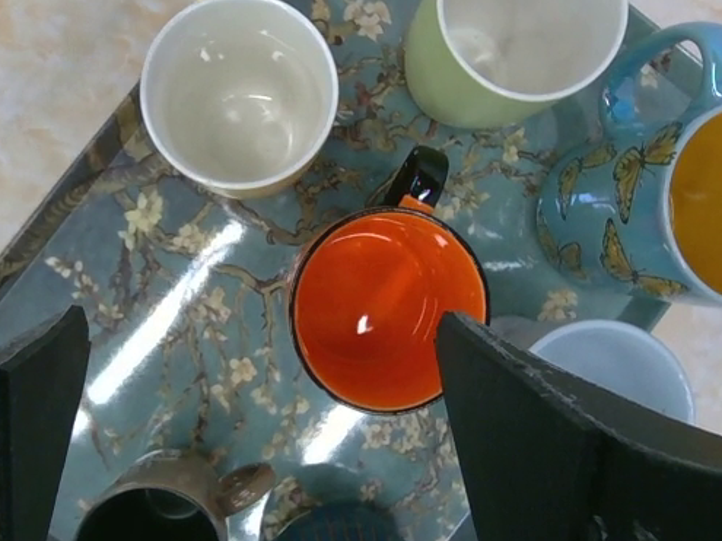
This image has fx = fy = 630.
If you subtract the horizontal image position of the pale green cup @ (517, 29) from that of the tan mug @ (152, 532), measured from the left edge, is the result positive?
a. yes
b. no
b.
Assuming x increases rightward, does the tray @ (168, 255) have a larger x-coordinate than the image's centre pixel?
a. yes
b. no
b.
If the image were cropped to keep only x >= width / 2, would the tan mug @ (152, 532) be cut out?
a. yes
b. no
a.
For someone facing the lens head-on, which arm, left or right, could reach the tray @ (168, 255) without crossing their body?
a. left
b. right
b.
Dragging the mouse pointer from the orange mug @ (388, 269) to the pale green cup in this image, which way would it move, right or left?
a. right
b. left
a.
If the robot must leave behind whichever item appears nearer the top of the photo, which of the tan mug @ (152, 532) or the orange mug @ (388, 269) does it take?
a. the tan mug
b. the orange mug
a.
